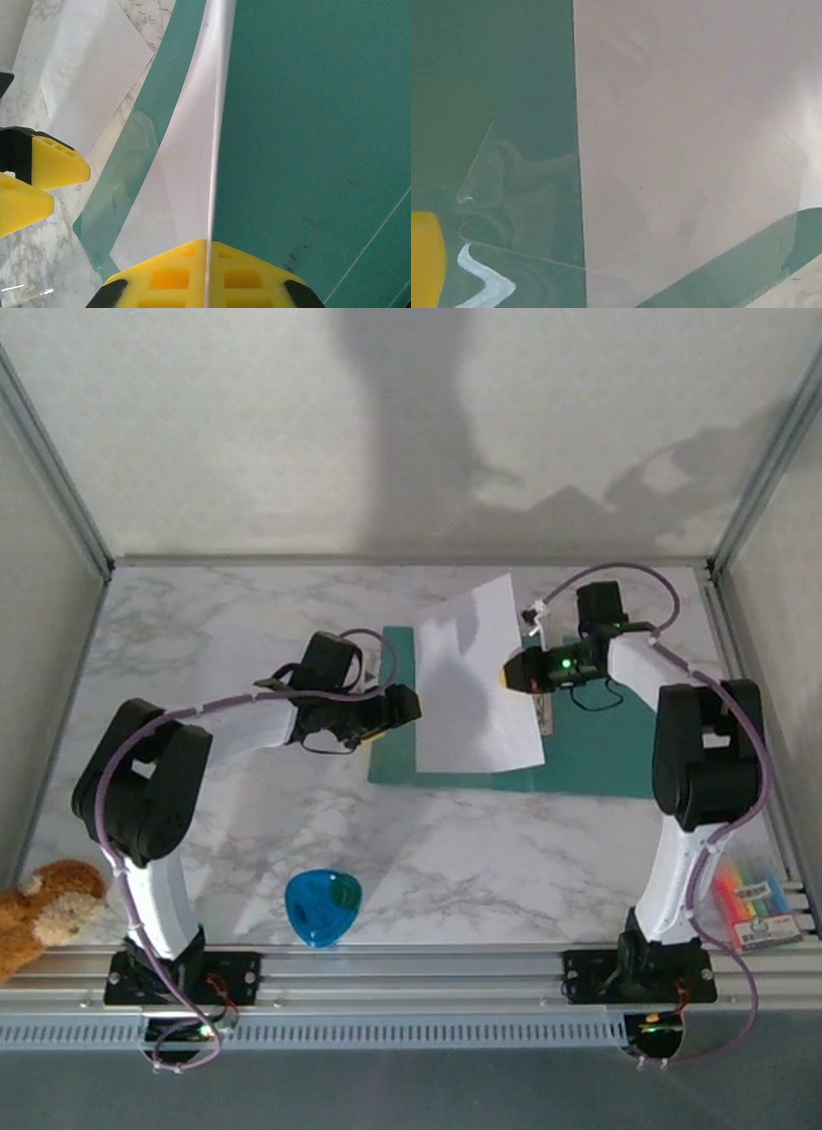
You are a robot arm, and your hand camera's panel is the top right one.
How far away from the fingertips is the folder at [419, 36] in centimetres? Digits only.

6.5

